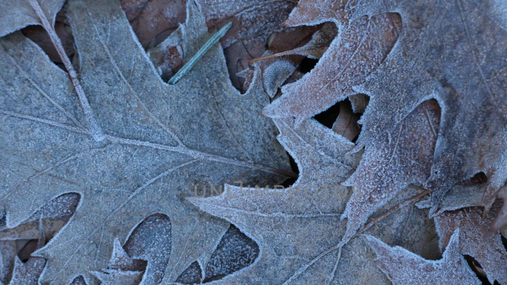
Q1. the depth at the green pine needle at pixel <200, 53>? Measure in cm. Write numbers in words.
A1. Fifteen centimetres.

